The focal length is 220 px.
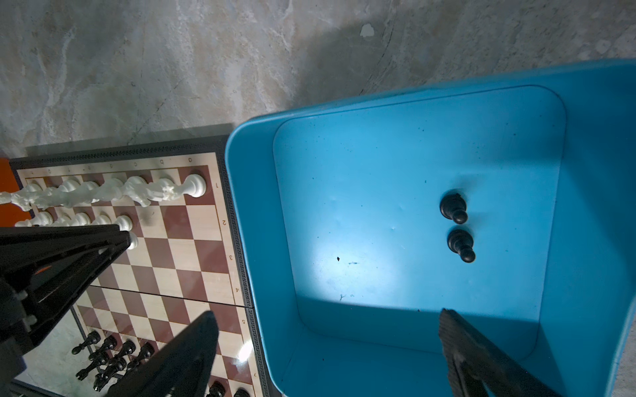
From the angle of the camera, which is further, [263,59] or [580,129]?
[263,59]

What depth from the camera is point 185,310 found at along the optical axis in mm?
234

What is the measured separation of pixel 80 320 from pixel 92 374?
0.146 meters

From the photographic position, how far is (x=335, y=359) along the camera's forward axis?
189mm

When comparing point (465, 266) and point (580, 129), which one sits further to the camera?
point (465, 266)

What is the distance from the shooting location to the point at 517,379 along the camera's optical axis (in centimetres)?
6.1

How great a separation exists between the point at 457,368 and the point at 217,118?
0.209m

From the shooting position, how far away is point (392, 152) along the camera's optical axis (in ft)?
0.503

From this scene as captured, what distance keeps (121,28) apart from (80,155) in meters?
0.120

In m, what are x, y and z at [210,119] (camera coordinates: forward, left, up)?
(0.187, 0.097, 0.059)

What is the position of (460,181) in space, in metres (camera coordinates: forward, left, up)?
(0.147, -0.087, 0.009)

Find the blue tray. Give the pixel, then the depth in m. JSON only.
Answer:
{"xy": [254, 240], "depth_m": 0.145}

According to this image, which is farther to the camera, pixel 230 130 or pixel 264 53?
pixel 230 130

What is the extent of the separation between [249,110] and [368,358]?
21.3 centimetres

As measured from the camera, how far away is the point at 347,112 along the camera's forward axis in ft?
0.505

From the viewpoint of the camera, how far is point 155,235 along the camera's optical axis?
218 mm

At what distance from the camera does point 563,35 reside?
11.8cm

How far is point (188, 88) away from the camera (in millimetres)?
185
